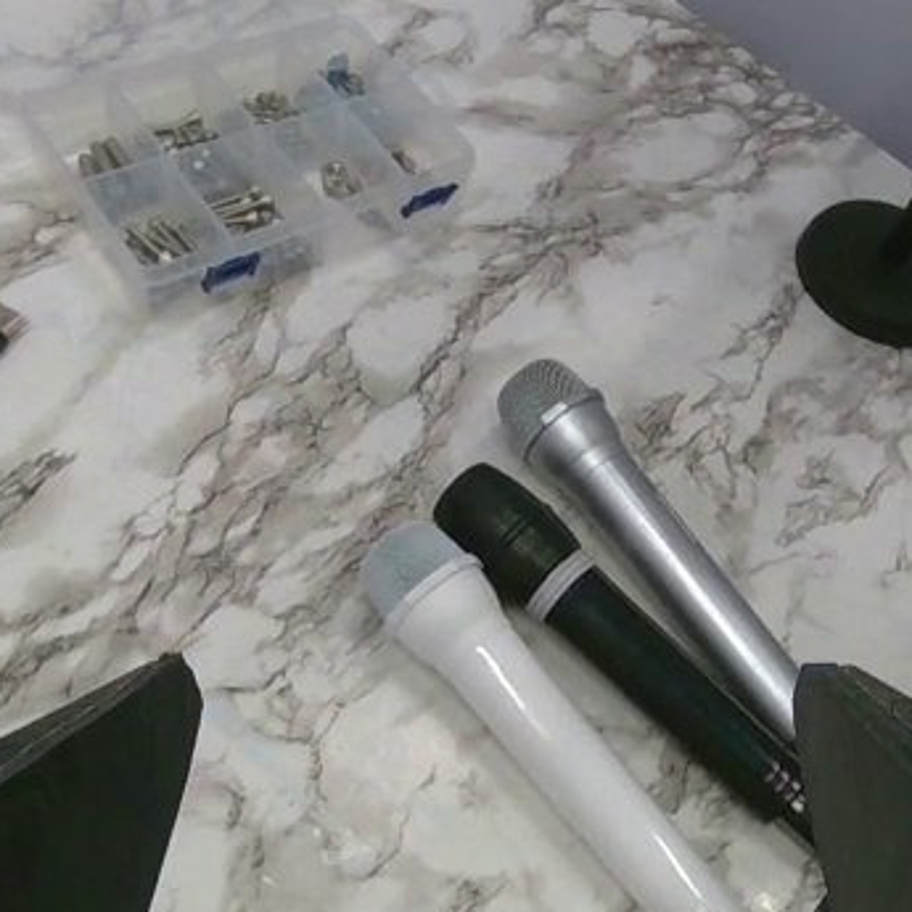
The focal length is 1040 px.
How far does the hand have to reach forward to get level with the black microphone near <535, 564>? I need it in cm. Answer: 20.5
